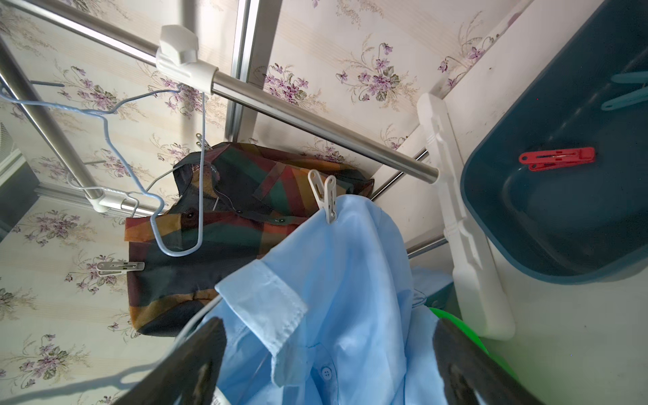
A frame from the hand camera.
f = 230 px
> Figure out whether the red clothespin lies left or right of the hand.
right
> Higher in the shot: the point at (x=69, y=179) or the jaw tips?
The point at (x=69, y=179).
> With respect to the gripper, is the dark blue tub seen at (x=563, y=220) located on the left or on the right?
right
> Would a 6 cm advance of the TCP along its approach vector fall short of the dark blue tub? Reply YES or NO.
YES.
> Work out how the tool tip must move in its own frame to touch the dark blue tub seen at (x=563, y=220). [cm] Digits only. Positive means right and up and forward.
[24.2, -3.2, 13.9]
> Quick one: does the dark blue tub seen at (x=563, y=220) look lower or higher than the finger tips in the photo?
Higher.
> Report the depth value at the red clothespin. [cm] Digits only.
24.3
